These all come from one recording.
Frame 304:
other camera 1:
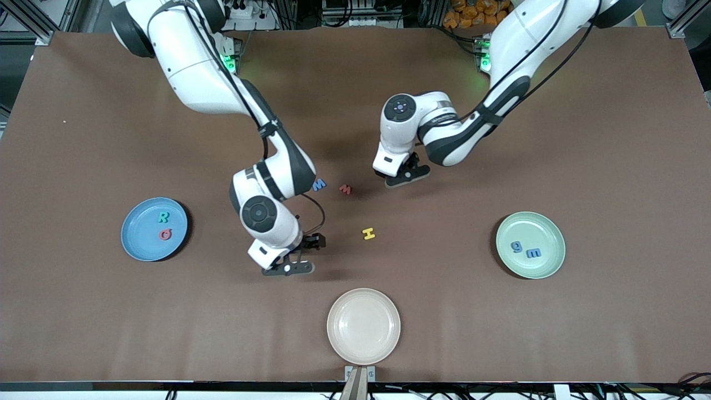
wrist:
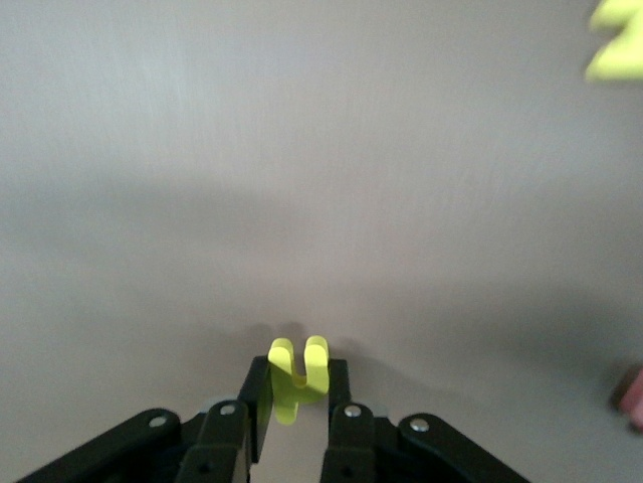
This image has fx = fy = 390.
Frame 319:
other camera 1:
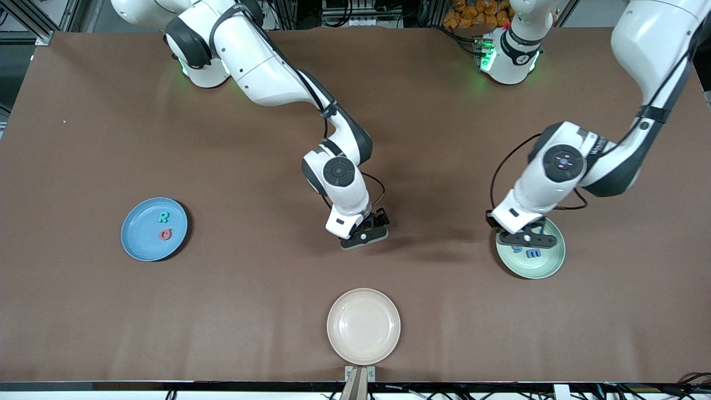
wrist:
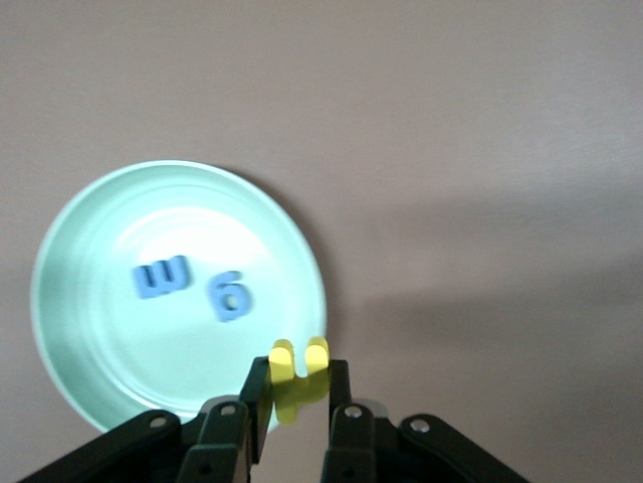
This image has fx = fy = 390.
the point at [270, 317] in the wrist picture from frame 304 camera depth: 178 mm
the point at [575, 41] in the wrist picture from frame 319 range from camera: 247 mm
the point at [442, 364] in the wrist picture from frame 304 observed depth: 177 mm
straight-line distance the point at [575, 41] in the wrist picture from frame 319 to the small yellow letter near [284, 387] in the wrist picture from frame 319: 272 mm
